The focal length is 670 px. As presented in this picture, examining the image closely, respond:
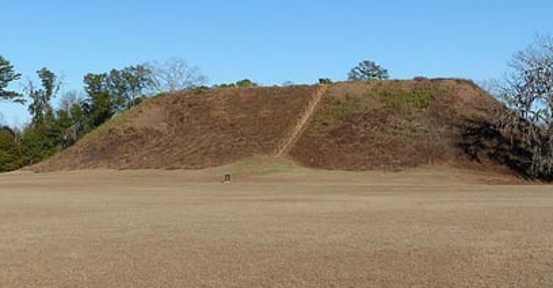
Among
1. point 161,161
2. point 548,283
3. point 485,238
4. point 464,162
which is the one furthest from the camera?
point 161,161

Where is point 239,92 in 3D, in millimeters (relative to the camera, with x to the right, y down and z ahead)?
(-3662, -5143, 67061)

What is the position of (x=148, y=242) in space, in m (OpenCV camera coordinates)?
(-2.30, 1.79, 12.31)

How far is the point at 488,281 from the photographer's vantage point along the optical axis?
8304 millimetres

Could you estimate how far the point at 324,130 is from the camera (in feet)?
181

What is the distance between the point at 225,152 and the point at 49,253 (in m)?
43.1

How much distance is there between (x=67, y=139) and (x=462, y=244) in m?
70.9

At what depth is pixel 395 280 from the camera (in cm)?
853

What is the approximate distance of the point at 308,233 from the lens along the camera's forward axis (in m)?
13.3

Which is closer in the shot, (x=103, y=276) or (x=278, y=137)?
(x=103, y=276)

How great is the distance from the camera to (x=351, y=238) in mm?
12471

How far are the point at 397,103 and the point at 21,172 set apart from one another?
3334 cm

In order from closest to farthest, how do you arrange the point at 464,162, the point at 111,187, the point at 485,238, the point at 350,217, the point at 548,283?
the point at 548,283 → the point at 485,238 → the point at 350,217 → the point at 111,187 → the point at 464,162

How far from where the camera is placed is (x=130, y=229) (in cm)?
1452

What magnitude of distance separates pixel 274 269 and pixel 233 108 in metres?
54.5

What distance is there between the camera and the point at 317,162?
4978 centimetres

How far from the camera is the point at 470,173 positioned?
44.0 meters

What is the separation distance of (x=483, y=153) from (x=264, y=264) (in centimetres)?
4044

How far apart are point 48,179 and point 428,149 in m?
27.6

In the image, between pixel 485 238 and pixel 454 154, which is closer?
pixel 485 238

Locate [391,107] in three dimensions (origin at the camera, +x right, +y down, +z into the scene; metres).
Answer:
(9.91, -3.16, 57.29)

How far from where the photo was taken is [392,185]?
36.6 metres
